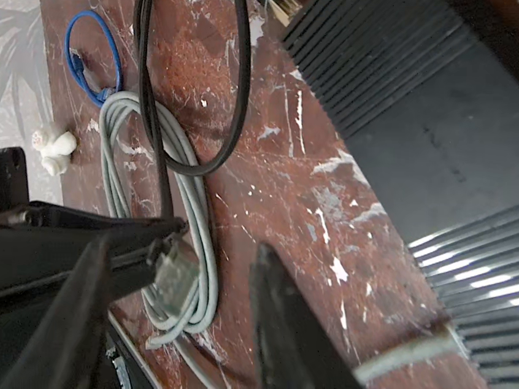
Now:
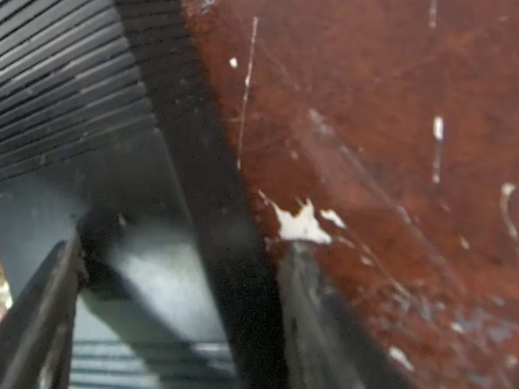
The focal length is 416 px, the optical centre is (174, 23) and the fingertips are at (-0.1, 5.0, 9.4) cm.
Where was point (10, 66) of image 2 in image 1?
[352, 46]
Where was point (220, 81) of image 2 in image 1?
[515, 18]
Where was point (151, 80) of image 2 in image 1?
[465, 15]
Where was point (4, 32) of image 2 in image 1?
[342, 27]
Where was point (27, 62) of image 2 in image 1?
[365, 38]
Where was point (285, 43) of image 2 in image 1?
out of view
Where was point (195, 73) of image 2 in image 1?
[494, 14]
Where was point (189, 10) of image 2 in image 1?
out of view
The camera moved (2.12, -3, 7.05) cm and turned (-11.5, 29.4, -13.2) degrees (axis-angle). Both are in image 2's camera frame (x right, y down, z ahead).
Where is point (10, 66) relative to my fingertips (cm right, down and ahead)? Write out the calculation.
Same point in image 1: (352, 46)
Lens distortion: small
Without the rotation = (352, 46) rotated by (11.5, -29.4, 13.2) degrees = (130, -24)
Disparity in x = 130 − 10 = 120 px
Pixels from centre = 130 − 174 = -44 px
Depth = (focal length × move right − pixels from centre × move ahead) ÷ disparity = (416 × 2.12 − (-44) × 7.05) ÷ 120 = (881.92 − (-310.2)) ÷ 120 = 1192.12 ÷ 120 = 9.9 cm
Right of the camera = (x − centre x) × depth ÷ focal length = (10 − 174) × 9.9 ÷ 416 = -3.9 cm
Down from the camera = (y − centre y) × depth ÷ focal length = (66 − 23) × 9.9 ÷ 416 = 1.0 cm
From the fingertips = (right, down, depth) − fingertips = (-3.9, 1.0, 9.9) − (-0.1, 5.0, 9.4) = (-3.8, -4.0, 0.5) cm
Between the fingers? no
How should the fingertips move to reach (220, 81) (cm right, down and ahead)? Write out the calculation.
Same point in image 1: (515, 18)
Lens distortion: small
Without the rotation = (515, 18) rotated by (11.5, -29.4, 13.2) degrees = (252, -17)
Disparity in y = -17 − 81 = -98 px
Pixels from centre = -17 − 23 = -40 px
Depth = (focal length × move down − pixels from centre × move ahead) ÷ disparity = (416 × (-3) − (-40) × 7.05) ÷ (-98) = (-1248 − (-282)) ÷ (-98) = -966 ÷ (-98) = 9.9 cm
Right of the camera = (x − centre x) × depth ÷ focal length = (220 − 174) × 9.9 ÷ 416 = 1.1 cm
Down from the camera = (y − centre y) × depth ÷ focal length = (81 − 23) × 9.9 ÷ 416 = 1.4 cm
From the fingertips = (right, down, depth) − fingertips = (1.1, 1.4, 9.9) − (-0.1, 5.0, 9.4) = (1.2, -3.6, 0.5) cm
Between the fingers? no
